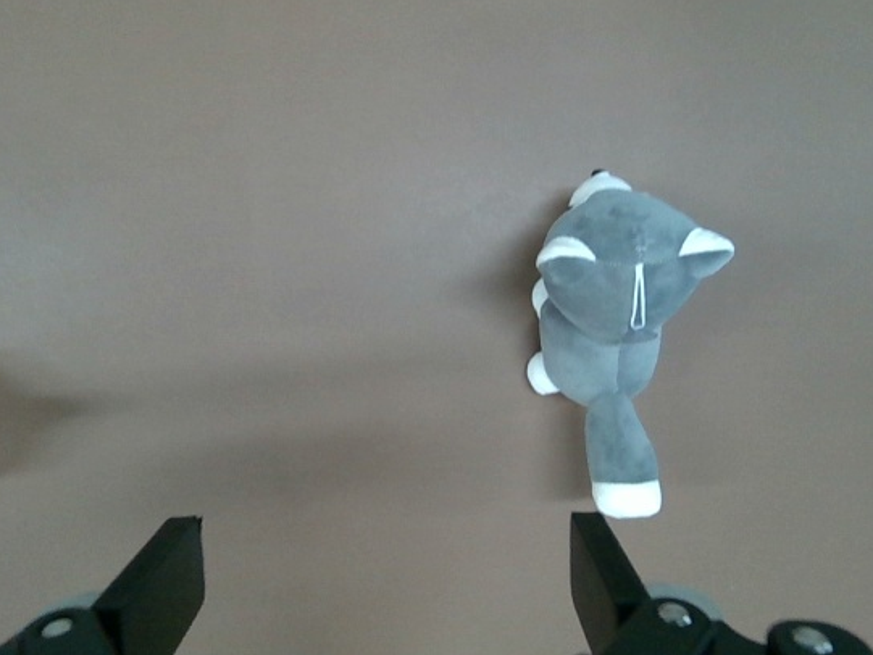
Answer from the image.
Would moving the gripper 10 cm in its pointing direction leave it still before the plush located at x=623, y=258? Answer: Yes
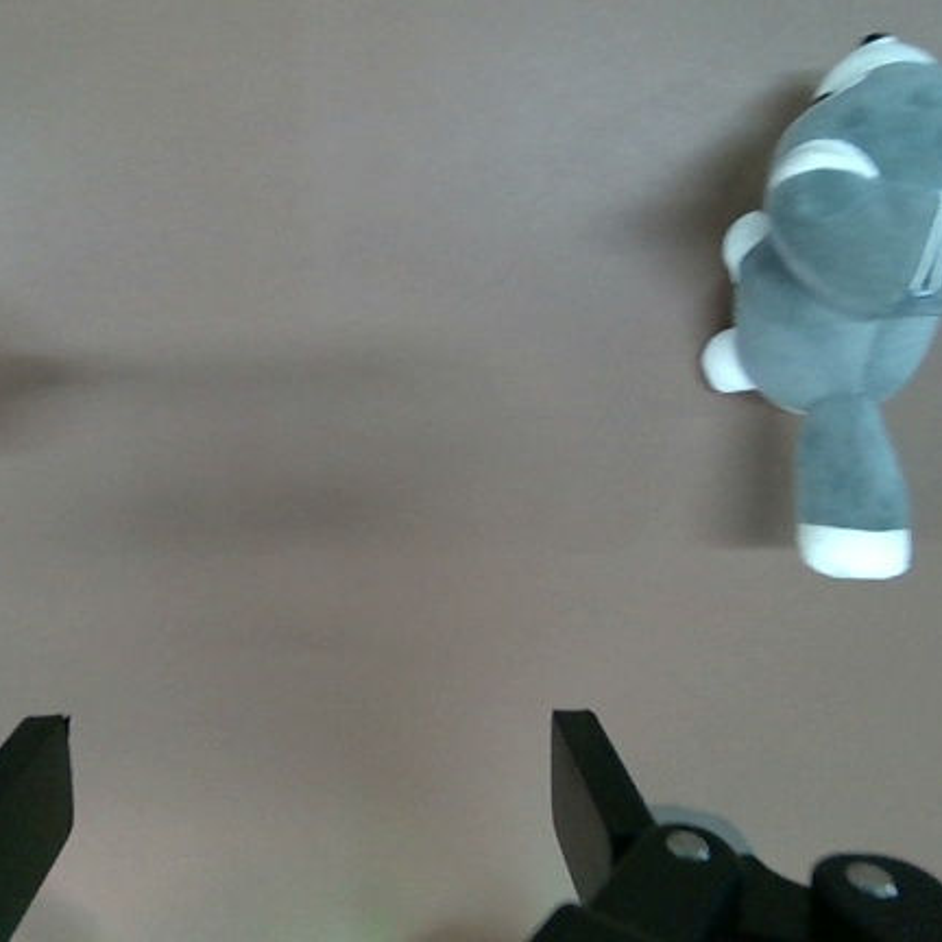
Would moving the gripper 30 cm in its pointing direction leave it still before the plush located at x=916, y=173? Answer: No
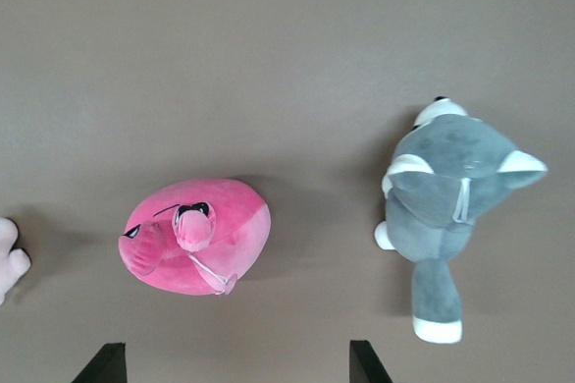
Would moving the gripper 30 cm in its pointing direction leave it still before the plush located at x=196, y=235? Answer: No
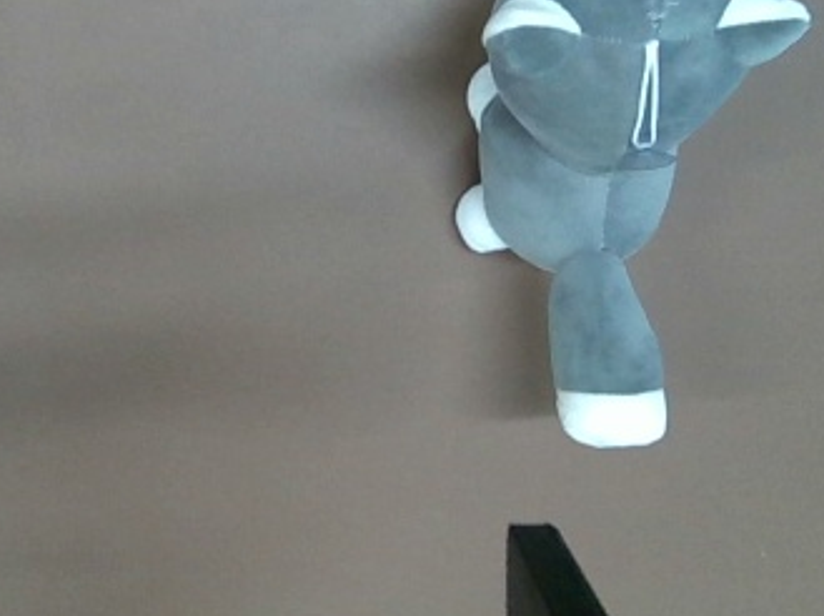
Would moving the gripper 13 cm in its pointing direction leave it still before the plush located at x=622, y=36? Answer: Yes
